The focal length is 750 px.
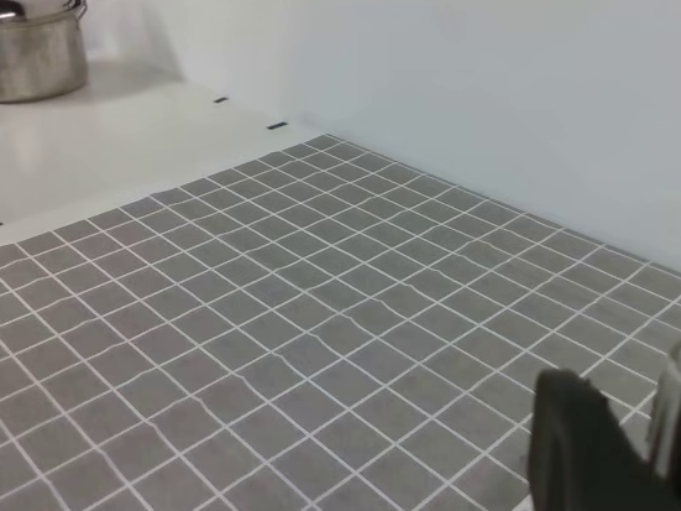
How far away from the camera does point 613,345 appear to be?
0.620m

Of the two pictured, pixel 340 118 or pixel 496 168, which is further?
pixel 340 118

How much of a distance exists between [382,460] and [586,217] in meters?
0.395

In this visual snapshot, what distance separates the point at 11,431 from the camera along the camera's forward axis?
53.7cm

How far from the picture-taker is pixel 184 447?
0.522 meters

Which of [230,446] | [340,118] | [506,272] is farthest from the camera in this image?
[340,118]

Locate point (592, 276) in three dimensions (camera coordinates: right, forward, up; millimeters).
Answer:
(237, 712, -20)

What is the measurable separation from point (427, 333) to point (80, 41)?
89.8 centimetres

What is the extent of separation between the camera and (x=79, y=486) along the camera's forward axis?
1.614 feet

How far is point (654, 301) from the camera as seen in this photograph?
67.5cm

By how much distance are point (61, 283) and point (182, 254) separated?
116 millimetres

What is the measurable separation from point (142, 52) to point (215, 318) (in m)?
0.854

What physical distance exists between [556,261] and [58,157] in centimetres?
64.9

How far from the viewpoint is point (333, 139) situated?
1.018 m

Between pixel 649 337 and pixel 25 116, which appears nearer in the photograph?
pixel 649 337

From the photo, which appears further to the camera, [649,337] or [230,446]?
[649,337]

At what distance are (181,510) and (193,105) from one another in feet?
2.669

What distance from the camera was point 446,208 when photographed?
2.745ft

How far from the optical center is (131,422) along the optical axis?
54.4 centimetres

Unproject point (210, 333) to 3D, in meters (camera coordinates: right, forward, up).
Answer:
(-0.110, 0.637, -0.066)

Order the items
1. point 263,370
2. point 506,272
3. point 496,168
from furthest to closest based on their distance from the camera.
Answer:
point 496,168
point 506,272
point 263,370

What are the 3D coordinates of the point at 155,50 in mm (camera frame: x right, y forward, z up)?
(-323, 1321, 357)

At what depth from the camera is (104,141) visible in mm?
1043
